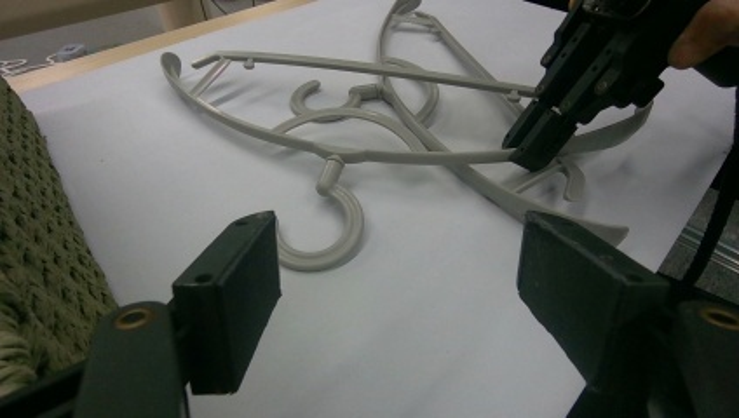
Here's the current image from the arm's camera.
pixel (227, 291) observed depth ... 7.0 cm
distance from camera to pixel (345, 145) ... 30.6 cm
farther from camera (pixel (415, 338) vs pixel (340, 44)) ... Pixel (340, 44)
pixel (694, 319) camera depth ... 6.1 cm
